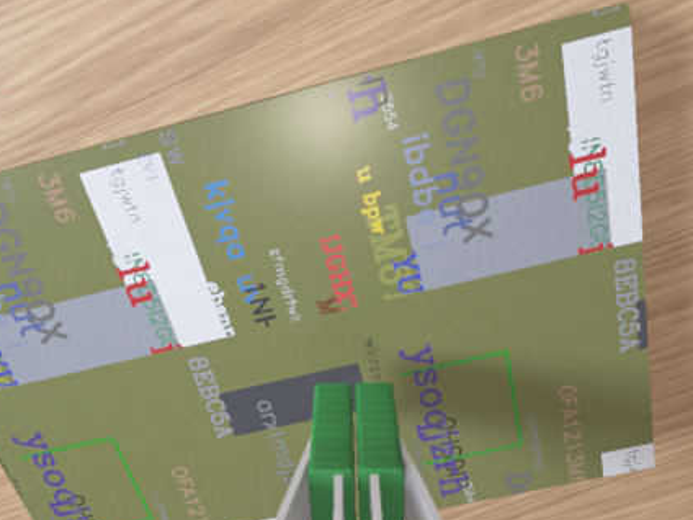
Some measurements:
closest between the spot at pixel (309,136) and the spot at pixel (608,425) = the spot at pixel (309,136)
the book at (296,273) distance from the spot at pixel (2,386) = 10 centimeters
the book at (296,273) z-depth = 14 centimeters
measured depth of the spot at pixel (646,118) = 15 centimeters
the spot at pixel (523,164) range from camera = 13 centimeters
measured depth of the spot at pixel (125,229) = 14 centimeters
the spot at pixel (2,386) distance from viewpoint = 15 centimeters
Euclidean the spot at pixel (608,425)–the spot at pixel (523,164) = 9 centimeters
